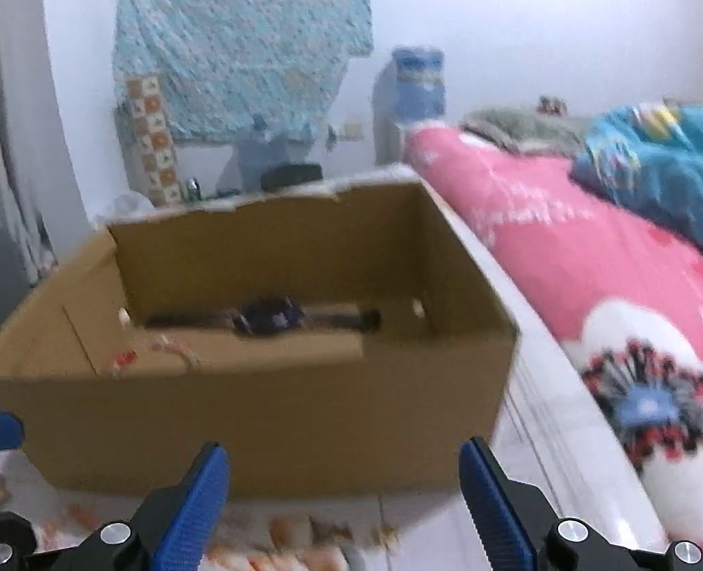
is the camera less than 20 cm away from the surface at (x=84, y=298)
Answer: No.
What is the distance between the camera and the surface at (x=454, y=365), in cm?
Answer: 17.0 cm.
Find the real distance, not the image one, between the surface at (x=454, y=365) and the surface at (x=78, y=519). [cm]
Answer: 26.2 cm.
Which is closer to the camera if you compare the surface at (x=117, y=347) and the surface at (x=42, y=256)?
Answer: The surface at (x=117, y=347).
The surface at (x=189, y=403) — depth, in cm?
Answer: 17.4 cm.
